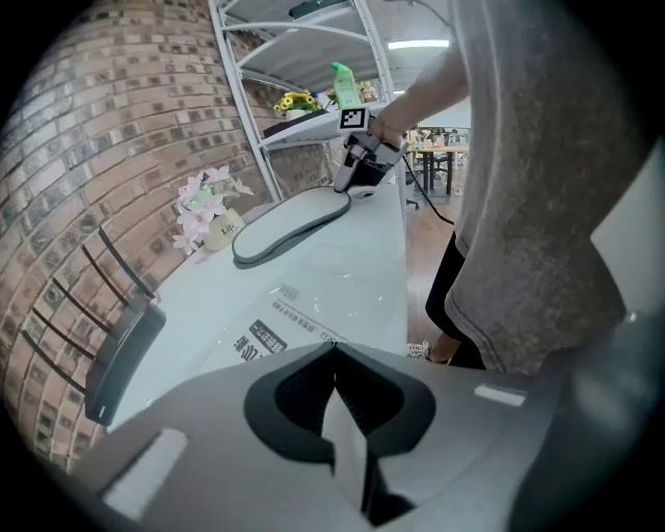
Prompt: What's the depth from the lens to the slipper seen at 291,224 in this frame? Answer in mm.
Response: ~286mm

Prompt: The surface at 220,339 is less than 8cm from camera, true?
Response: No

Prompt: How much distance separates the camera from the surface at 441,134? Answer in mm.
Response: ~1855mm

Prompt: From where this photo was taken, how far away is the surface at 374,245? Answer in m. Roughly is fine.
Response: ~0.21m

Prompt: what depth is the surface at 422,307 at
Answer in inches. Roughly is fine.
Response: ~35in

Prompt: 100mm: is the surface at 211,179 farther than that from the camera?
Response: Yes

